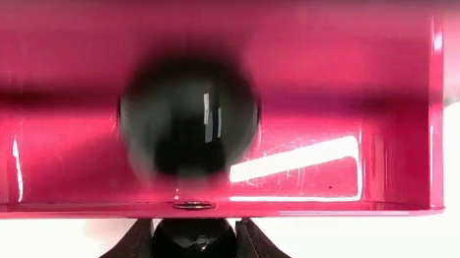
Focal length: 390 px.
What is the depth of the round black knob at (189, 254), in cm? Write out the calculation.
True size ≈ 2.3 cm
Edges: (152, 254), (235, 254)
Size in pixels = 235 − 152 = 83 px
Depth = focal length × true size / size in pixels = 390 × 2.3 / 83 = 10.8 cm
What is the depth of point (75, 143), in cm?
14.5
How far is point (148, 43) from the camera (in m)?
0.075
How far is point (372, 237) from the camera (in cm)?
23.5
